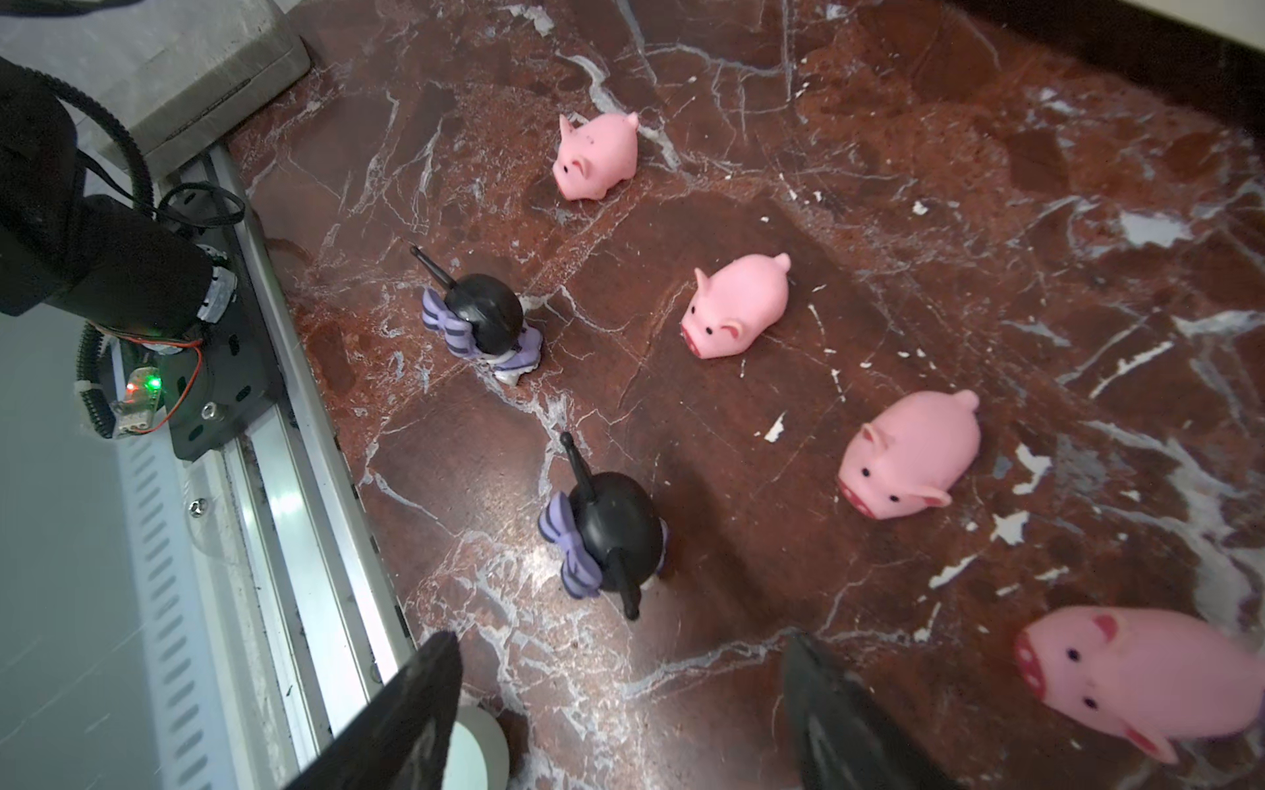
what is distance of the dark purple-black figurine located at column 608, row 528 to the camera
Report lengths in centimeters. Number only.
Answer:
13.8
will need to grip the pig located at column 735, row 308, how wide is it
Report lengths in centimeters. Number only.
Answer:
4.0
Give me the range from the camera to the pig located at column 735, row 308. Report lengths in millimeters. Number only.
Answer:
180
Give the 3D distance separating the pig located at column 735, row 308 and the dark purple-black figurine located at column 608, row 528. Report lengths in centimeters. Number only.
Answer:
9.7
